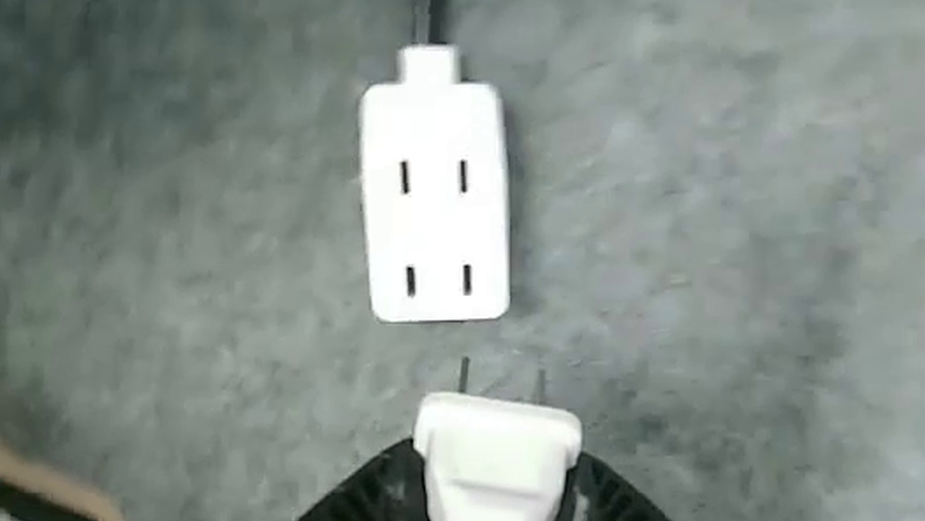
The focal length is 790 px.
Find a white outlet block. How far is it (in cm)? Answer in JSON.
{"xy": [431, 203], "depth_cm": 17.4}
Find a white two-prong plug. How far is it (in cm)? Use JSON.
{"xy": [498, 451], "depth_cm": 12.0}
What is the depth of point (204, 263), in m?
0.190
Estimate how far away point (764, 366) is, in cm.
22.2
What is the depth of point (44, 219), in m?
0.182
